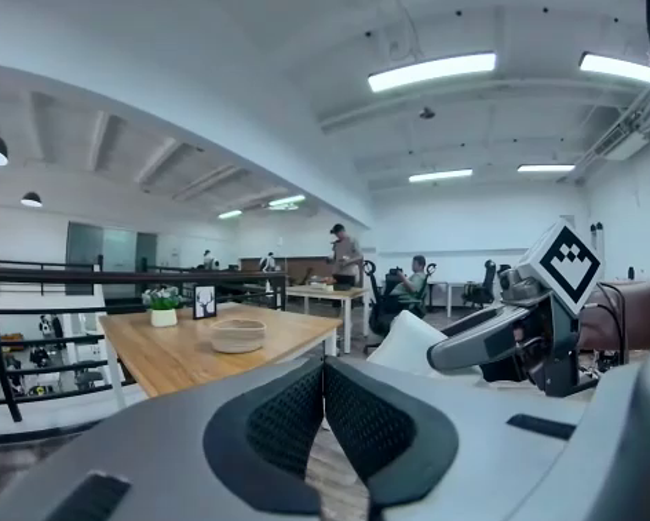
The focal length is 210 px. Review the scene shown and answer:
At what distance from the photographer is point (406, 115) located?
2.725 m

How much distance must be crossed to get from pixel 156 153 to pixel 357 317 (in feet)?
19.534

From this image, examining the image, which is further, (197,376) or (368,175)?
(368,175)

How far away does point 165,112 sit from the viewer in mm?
1150

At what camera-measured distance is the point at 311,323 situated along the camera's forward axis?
1.150 meters

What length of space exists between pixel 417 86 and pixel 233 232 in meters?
6.392

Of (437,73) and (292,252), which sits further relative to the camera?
(292,252)

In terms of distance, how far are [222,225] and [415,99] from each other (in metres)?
6.359

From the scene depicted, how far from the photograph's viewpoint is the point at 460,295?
4.575 metres

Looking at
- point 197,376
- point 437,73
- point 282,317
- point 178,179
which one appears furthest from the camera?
point 178,179

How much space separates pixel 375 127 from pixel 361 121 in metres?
0.499

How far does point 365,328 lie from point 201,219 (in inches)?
239.83

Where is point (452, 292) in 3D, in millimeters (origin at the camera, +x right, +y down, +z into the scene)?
(3110, 807, 4672)

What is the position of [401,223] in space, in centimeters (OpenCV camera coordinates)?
(200.4, -94.7, 525.6)

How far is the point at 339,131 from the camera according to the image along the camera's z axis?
10.450 feet

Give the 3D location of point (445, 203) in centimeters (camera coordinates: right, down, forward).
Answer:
(304.0, -141.7, 476.1)

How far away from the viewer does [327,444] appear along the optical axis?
1121 millimetres

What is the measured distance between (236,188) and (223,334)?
229.28 inches

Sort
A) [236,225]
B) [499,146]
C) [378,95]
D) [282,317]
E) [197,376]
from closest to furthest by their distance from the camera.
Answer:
[197,376]
[282,317]
[378,95]
[499,146]
[236,225]

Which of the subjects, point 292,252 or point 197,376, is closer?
point 197,376

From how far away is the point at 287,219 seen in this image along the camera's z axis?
6557mm

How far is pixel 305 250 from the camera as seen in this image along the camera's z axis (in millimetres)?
6263

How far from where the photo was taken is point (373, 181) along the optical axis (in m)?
5.204
